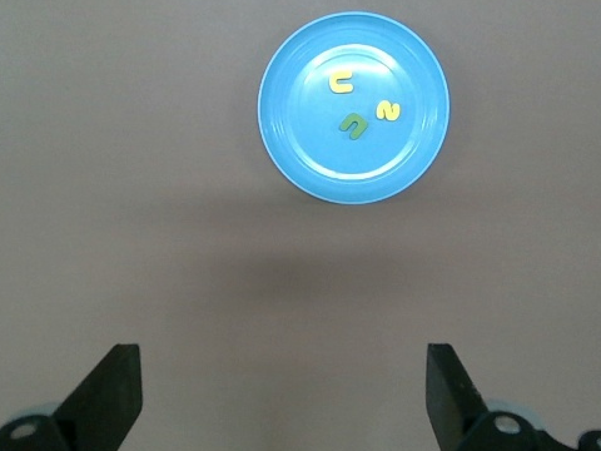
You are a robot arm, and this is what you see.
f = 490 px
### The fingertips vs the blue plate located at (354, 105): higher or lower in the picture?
lower

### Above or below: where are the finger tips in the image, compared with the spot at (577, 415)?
above

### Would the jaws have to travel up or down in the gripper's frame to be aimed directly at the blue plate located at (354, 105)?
up

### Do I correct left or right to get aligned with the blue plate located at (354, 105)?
right

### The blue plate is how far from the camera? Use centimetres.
51.8

